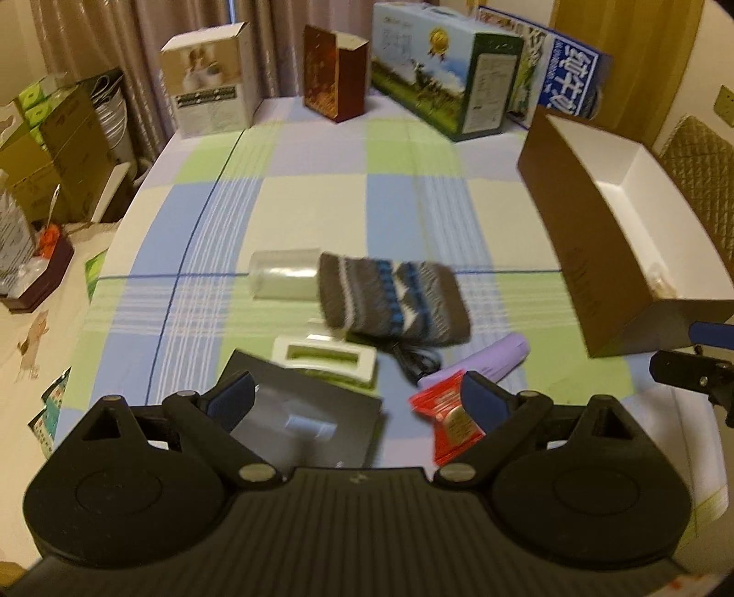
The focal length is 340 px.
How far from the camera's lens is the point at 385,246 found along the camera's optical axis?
0.382m

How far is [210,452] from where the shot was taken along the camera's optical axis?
0.065m

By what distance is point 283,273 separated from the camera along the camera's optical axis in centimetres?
32.6

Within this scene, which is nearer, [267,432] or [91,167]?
[267,432]

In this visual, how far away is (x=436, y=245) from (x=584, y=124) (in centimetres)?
33.2

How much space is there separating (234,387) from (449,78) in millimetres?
524

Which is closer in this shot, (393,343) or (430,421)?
(430,421)

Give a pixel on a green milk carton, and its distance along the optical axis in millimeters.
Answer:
(441, 78), 460 millimeters

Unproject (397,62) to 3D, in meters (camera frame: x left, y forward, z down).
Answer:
(-0.072, 0.525, -0.421)

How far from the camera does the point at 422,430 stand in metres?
0.265

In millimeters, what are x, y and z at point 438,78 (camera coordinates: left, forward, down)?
(-129, 464, -343)

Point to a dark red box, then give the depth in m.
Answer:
(335, 76), 0.464 m

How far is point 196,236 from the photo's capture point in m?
0.385

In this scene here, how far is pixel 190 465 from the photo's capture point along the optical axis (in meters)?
0.057

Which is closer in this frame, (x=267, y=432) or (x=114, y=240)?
(x=267, y=432)

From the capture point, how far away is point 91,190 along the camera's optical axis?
87.7 centimetres

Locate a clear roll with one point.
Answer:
[285,274]

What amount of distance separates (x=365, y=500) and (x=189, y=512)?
1.24 inches

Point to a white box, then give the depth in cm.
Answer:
(209, 83), 43.8 cm

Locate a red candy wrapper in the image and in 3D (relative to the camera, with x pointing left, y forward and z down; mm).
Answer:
[452, 423], at (-71, 238, 99)

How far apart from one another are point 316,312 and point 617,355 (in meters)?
0.336

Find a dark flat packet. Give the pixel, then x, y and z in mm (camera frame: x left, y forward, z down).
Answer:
[303, 413], at (39, 228, 86)

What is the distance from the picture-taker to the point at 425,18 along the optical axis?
41.1cm
